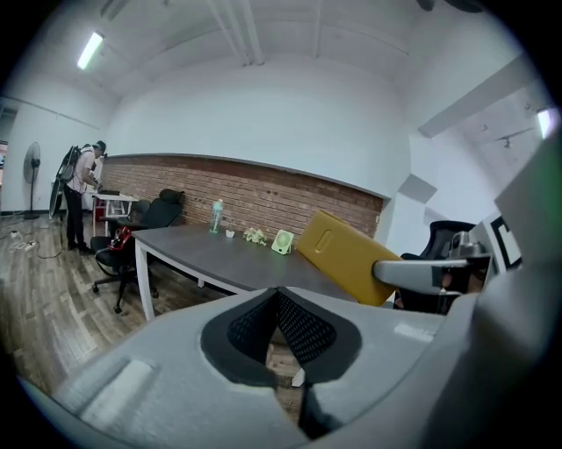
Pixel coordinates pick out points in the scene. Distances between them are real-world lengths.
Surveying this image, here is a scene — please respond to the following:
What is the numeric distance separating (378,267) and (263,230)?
1.21 m

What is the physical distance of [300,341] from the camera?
0.07 metres

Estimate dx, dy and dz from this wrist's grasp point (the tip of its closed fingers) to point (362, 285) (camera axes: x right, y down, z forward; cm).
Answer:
(10.2, 3.1, 4.1)

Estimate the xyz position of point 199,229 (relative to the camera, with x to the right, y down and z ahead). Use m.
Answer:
(-0.675, 0.054, 1.015)

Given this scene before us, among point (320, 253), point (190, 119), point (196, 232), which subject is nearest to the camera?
point (320, 253)

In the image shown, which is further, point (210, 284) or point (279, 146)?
point (210, 284)

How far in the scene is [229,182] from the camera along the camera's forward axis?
1.31 meters

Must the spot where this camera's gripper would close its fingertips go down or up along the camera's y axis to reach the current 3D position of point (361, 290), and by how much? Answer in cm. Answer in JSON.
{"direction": "down", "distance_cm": 3.8}

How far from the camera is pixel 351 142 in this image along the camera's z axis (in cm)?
103.9

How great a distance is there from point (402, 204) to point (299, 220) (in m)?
1.02

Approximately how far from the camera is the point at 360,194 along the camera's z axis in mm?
1200

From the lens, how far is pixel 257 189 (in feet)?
4.24

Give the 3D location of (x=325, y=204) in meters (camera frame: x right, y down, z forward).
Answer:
(0.439, -0.177, 1.241)

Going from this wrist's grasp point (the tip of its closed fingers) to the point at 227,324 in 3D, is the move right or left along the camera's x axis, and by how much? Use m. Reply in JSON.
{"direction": "left", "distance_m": 0.035}

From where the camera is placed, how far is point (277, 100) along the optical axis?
1071mm

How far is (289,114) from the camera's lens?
107.5 cm

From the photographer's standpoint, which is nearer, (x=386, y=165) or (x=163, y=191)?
(x=386, y=165)

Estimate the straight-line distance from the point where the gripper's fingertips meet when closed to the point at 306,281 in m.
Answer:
0.57

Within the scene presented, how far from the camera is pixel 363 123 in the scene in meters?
1.01

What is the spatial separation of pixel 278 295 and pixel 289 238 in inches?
34.29

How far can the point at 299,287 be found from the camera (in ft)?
1.79

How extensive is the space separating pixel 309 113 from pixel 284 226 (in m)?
1.15

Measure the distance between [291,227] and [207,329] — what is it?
1.24 metres

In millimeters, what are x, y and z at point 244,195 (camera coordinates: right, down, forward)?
(-361, -284, 1307)

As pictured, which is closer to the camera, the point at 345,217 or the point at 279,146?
the point at 279,146

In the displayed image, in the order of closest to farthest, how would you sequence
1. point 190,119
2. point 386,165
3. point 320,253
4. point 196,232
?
point 320,253, point 196,232, point 386,165, point 190,119

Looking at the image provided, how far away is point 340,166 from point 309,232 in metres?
1.11
